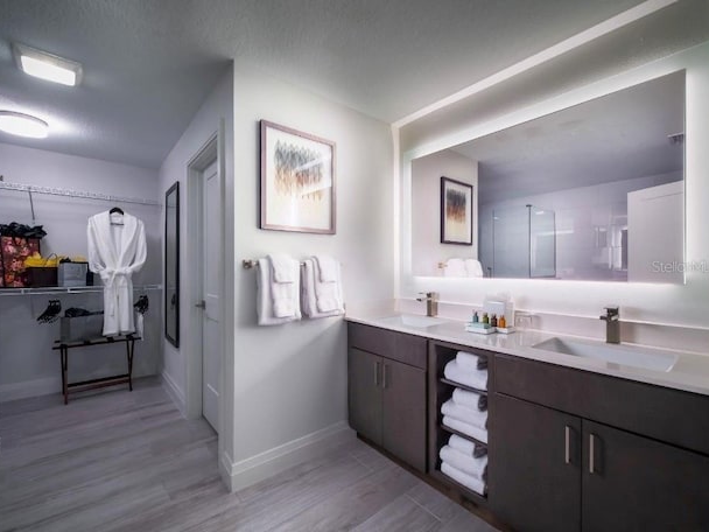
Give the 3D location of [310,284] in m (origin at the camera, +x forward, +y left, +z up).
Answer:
(2.01, 0.28, -0.11)

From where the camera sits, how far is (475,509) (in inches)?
64.3

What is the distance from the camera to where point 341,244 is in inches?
90.3

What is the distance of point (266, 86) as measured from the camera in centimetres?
193

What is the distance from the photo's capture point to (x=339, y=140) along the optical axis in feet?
7.51

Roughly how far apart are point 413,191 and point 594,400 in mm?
1783

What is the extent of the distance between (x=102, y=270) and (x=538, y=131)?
3710 millimetres

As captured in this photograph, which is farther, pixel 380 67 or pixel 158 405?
pixel 158 405

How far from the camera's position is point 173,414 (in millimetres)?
2669

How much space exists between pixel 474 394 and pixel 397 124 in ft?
6.87

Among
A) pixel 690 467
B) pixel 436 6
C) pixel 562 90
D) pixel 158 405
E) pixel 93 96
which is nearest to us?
pixel 690 467

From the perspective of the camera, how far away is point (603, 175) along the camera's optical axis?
5.43ft

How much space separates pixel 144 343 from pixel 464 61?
3.98 m

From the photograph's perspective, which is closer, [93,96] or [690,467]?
[690,467]

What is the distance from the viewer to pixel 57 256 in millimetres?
3106

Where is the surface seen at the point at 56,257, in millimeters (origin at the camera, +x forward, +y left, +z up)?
(2993, 2852, 84)

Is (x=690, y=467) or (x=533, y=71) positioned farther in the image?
(x=533, y=71)

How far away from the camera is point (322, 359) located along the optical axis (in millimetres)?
2183

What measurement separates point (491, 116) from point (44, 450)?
3709mm

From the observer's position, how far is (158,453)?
212cm

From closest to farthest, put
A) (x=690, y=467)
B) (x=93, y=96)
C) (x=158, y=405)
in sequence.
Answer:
1. (x=690, y=467)
2. (x=93, y=96)
3. (x=158, y=405)

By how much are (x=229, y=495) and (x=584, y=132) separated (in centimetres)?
274

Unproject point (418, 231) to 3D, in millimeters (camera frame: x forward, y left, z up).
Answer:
(2536, -498, 272)
